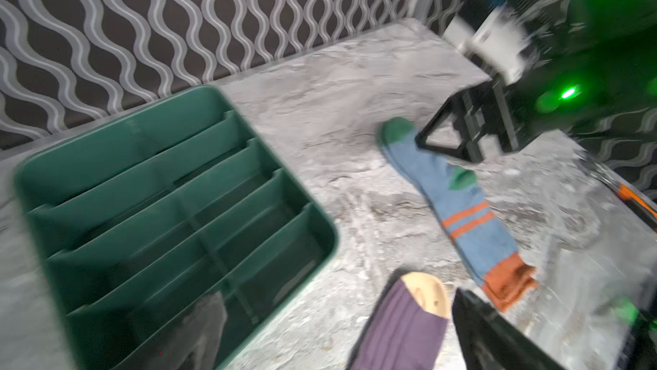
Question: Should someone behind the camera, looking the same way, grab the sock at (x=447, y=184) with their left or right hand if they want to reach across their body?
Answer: left

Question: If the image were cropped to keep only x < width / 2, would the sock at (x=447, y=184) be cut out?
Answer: yes

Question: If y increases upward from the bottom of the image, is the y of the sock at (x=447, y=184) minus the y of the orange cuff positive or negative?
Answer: positive

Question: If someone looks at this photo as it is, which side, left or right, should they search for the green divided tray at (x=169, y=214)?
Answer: left

